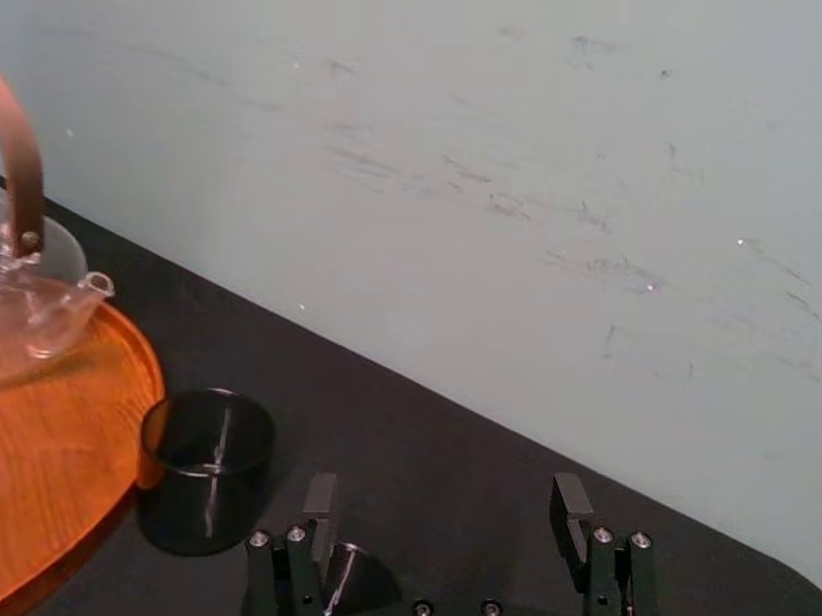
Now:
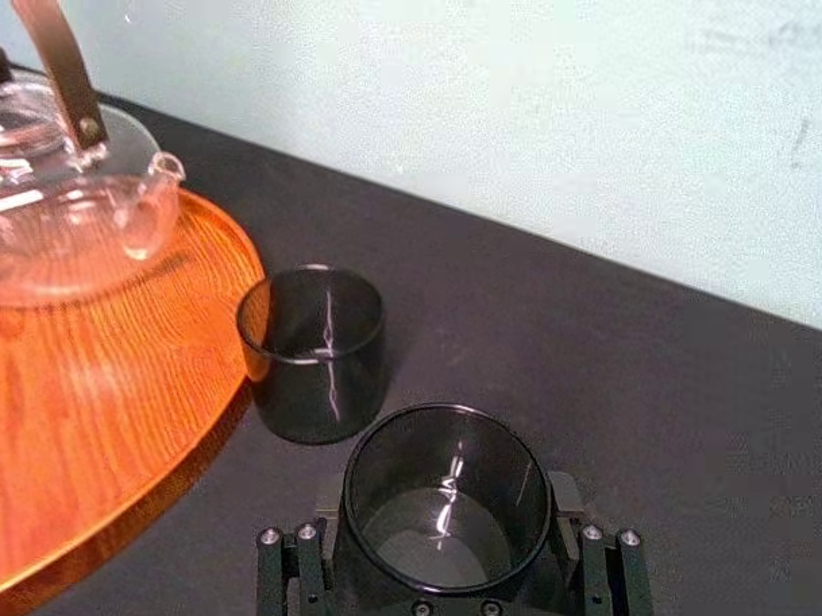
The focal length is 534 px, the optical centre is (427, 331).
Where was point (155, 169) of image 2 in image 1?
[87, 284]
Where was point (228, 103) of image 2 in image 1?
[151, 221]
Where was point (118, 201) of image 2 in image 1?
[36, 305]
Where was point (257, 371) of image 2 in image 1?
[147, 479]
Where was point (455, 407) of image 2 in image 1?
hidden
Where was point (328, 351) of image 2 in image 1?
[215, 467]
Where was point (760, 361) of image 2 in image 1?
hidden
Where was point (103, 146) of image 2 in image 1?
[37, 255]
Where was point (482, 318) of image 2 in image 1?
[358, 450]
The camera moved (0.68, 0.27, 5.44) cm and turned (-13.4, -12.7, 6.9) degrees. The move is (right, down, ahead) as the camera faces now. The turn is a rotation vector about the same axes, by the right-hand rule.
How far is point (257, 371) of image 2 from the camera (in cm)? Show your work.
Same point in image 1: (147, 479)
Lens distortion: small
Without the rotation = (147, 479) rotated by (13.4, 12.7, -6.9) degrees = (302, 366)
Parallax in x = 302 - 257 = 45 px
Pixels from centre = 302 - 427 = -125 px
Depth = (focal length * move right - pixels from centre * move ahead) / parallax = (534 * 0.68 - (-125) * 5.44) / 45 = (363.12 - (-680)) / 45 = 1043.12 / 45 = 23.2 cm
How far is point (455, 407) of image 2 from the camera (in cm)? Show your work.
Same point in image 1: hidden, so can't triangulate
Depth by eye ≈ 18.8 cm
